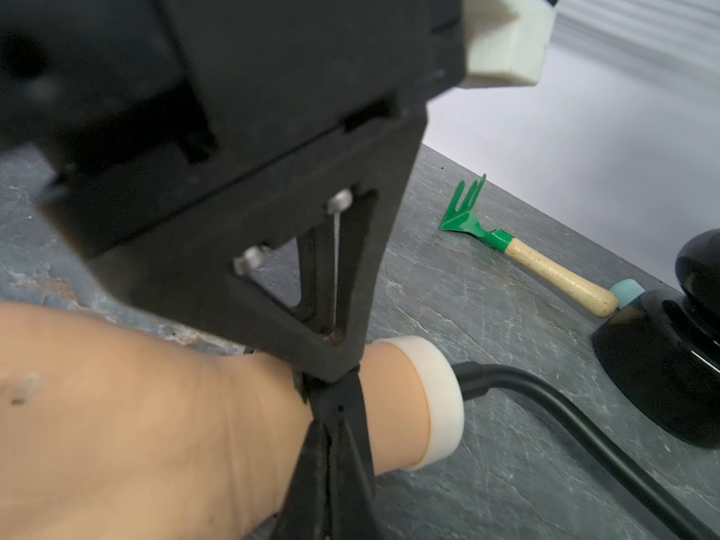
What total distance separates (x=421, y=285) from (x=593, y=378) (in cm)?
12.8

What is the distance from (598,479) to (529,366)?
62mm

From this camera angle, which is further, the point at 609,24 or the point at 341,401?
the point at 609,24

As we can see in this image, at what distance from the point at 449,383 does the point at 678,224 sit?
16.89 inches

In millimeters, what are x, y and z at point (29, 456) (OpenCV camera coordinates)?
(-71, 38, 63)

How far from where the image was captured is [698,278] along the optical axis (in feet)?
0.735

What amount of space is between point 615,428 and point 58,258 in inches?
13.14

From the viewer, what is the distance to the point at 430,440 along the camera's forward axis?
0.399 ft

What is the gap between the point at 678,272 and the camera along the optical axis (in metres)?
0.240

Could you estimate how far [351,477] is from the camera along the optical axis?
0.240 feet

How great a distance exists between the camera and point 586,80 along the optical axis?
39.7cm

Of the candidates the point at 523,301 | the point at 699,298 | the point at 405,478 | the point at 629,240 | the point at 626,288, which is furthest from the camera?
the point at 629,240

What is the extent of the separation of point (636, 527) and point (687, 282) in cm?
14.0

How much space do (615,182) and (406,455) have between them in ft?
1.437

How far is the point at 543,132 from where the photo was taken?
0.430 metres

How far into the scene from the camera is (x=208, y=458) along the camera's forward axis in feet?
0.278

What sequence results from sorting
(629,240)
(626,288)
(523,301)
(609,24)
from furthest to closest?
(629,240) → (609,24) → (626,288) → (523,301)

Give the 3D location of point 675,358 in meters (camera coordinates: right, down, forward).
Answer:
(0.194, 0.051, 0.229)

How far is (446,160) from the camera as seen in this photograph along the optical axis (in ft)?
1.543

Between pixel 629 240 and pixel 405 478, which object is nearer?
pixel 405 478

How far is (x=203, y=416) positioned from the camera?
0.282 feet

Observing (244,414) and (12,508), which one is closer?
(12,508)

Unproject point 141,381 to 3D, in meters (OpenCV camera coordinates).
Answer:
(-0.058, 0.027, 0.080)
